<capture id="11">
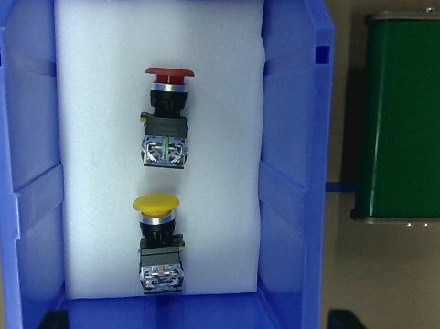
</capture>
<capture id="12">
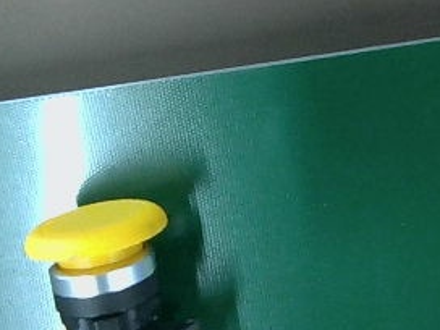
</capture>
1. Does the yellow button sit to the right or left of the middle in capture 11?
left
